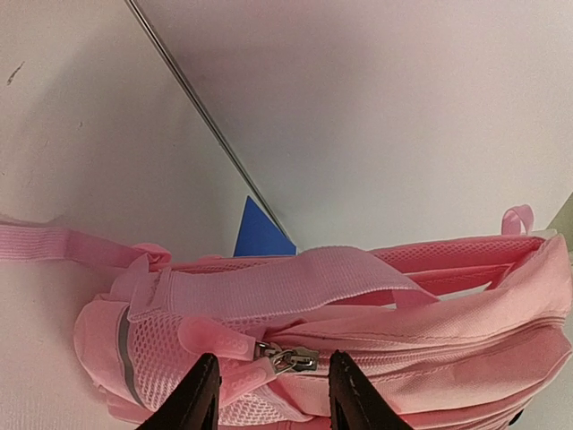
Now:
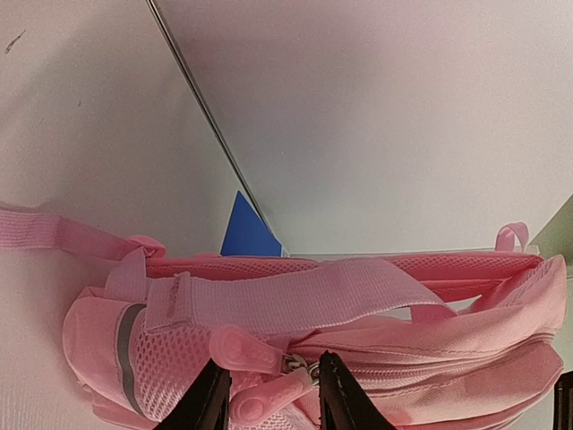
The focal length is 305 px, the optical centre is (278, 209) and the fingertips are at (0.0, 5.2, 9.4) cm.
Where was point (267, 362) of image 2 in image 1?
[236, 348]
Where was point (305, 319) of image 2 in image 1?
[274, 306]
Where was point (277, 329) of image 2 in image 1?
[247, 316]
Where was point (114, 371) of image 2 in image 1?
[117, 366]
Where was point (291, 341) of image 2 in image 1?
[268, 330]
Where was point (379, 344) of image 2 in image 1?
[352, 331]
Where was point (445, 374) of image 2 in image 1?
[430, 362]
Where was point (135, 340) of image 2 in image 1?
[132, 335]
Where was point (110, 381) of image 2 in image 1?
[115, 376]
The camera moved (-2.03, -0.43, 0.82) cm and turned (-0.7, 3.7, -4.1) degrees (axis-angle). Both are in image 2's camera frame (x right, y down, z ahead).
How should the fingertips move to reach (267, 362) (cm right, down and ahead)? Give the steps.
Same point in image 1: (236, 348)
Lens distortion: large, but it has little effect on this depth
Without the rotation = (236, 348) rotated by (0.7, -3.7, 4.1) degrees = (206, 341)
Parallax in x = 206 − 267 = -61 px
Pixels from centre = 206 − 278 = -72 px
Depth = (focal length × move right − pixels from centre × move ahead) / parallax = (305 × (-2.03) − (-72) × 0.82) / (-61) = (-619.15 − (-59.04)) / (-61) = -560.11 / (-61) = 9.2 cm
Right of the camera ≈ -0.4 cm
Down from the camera ≈ 5.0 cm
Offset = (right, down, depth) − fingertips = (-0.4, 5.0, 9.2) − (0.0, 5.2, 9.4) = (-0.4, -0.2, -0.2) cm
Is that point where the fingertips would close? yes
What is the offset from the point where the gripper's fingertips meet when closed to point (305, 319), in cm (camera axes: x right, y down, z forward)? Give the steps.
Same point in image 1: (274, 306)
Lens distortion: small
Without the rotation = (274, 306) rotated by (0.7, -3.7, 4.1) degrees = (248, 301)
Parallax in x = 248 − 305 = -57 px
Pixels from centre = 248 − 278 = -30 px
Depth = (focal length × move right − pixels from centre × move ahead) / parallax = (305 × (-2.03) − (-30) × 0.82) / (-57) = (-619.15 − (-24.6)) / (-57) = -594.55 / (-57) = 10.4 cm
Right of the camera ≈ 1.0 cm
Down from the camera ≈ 3.9 cm
Offset = (right, down, depth) − fingertips = (1.0, 3.9, 10.4) − (0.0, 5.2, 9.4) = (1.0, -1.3, 1.0) cm
Is that point where the fingertips would close? maybe
